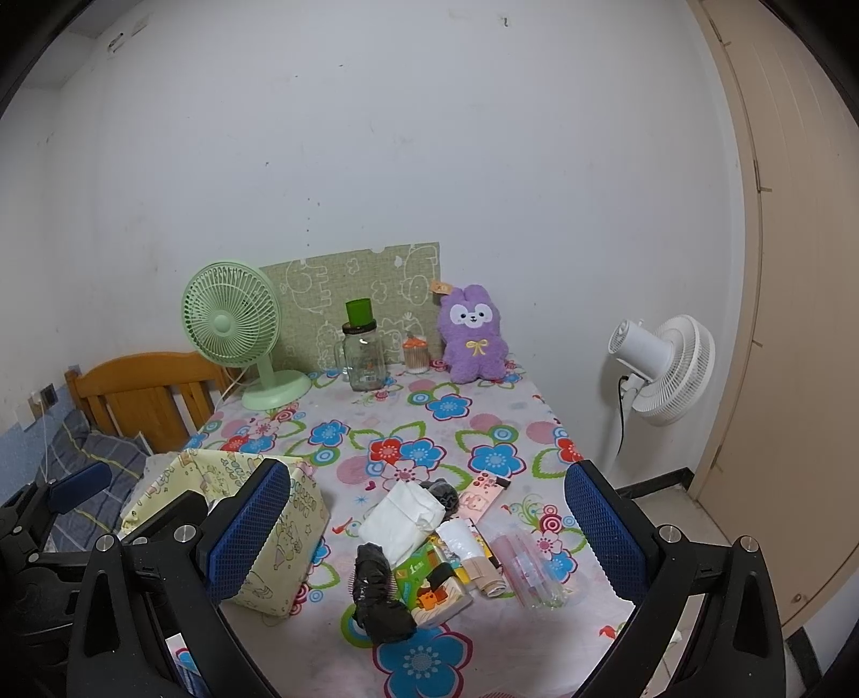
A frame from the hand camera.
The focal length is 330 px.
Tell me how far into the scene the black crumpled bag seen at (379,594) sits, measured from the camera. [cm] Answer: 23.7cm
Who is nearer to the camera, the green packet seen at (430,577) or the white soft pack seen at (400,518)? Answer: The green packet
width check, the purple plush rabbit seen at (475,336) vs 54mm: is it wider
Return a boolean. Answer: True
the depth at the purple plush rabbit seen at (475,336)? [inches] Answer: 26.5in
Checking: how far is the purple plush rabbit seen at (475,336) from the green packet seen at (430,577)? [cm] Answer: 49.8cm
